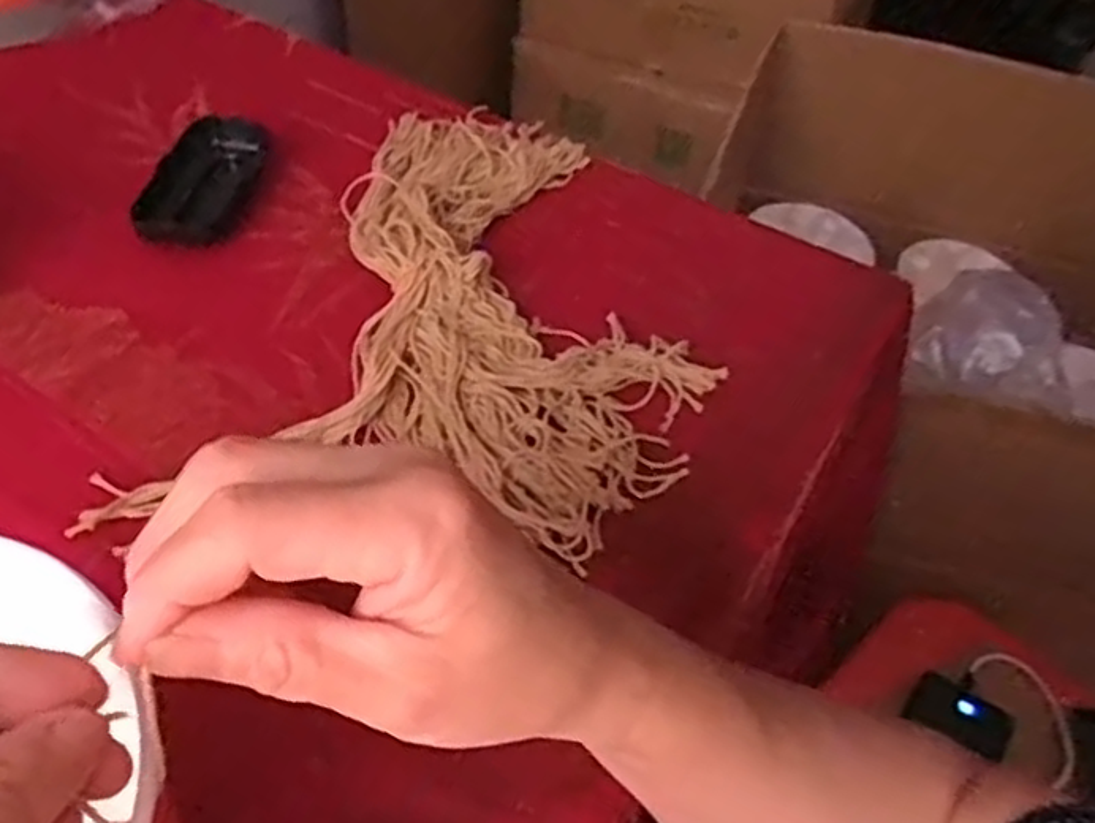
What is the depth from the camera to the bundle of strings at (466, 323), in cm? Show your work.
Edges: (339, 198), (728, 374)
Actual span across the view ≈ 23.3 cm
Apparent span = √((728 - 339)² + (374 - 198)²) = 427 px
Focal length ≈ 950 px
Distance = focal length × actual span / apparent span = 950 × 23.3 / 427 = 51.8 cm
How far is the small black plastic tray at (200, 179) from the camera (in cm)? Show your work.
Edges: (246, 118), (167, 243)
Actual span across the view ≈ 9.1 cm
Apparent span = √((246 - 167)² + (243 - 118)²) = 148 px
Distance = focal length × actual span / apparent span = 950 × 9.1 / 148 = 58.4 cm
